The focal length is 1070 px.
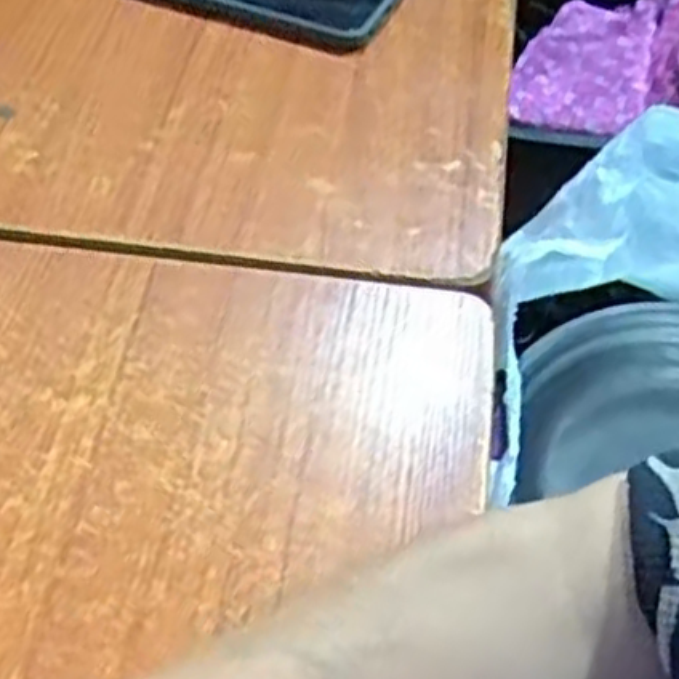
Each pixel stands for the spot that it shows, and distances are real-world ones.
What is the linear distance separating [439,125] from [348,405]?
0.622 feet

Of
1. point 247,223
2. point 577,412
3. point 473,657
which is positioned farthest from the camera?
point 577,412

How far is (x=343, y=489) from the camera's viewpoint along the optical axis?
1.394 feet

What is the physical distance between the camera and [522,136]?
1051mm

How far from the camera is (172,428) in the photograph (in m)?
0.439

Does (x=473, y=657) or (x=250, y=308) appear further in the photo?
(x=250, y=308)

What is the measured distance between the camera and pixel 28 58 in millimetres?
598

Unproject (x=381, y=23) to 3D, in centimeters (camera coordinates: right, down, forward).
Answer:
(2.5, -18.5, 62.0)

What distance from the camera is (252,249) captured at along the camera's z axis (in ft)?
1.642

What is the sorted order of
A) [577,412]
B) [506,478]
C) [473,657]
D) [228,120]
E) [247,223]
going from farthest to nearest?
[577,412], [228,120], [247,223], [506,478], [473,657]

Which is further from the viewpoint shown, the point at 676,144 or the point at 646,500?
the point at 676,144

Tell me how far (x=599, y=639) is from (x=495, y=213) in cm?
23.5

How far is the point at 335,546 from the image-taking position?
41.0 centimetres

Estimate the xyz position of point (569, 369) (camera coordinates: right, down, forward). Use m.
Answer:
(0.141, 0.018, 0.667)

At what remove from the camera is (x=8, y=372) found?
0.456 m

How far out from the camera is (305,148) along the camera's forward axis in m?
0.548

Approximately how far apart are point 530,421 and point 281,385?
0.248 m

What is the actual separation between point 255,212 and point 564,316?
261 mm

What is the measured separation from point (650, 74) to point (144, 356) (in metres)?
0.928

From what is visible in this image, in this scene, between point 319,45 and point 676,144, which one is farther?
point 319,45

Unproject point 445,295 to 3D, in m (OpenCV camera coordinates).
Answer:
(0.047, -0.020, 0.480)

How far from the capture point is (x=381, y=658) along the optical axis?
0.325 metres

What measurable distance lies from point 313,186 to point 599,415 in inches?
9.71
